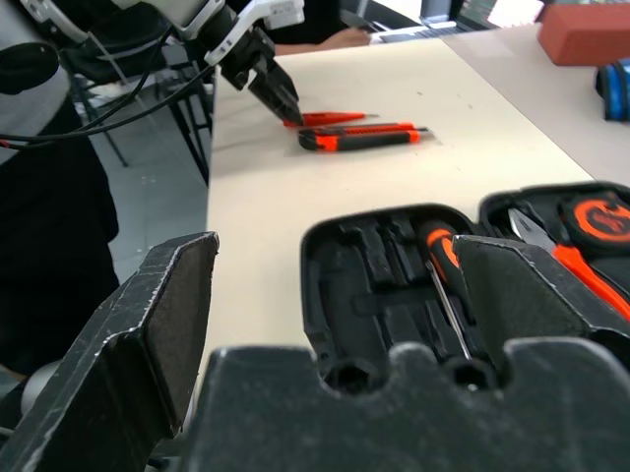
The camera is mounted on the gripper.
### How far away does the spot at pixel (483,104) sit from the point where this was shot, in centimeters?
50.3 cm

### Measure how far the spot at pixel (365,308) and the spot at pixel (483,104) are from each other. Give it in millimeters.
361 mm

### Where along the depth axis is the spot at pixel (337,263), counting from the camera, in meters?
0.316 m

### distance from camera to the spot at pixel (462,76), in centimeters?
56.6 cm

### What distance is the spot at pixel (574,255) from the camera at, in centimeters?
28.0 cm

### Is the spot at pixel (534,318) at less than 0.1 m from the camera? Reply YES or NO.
YES

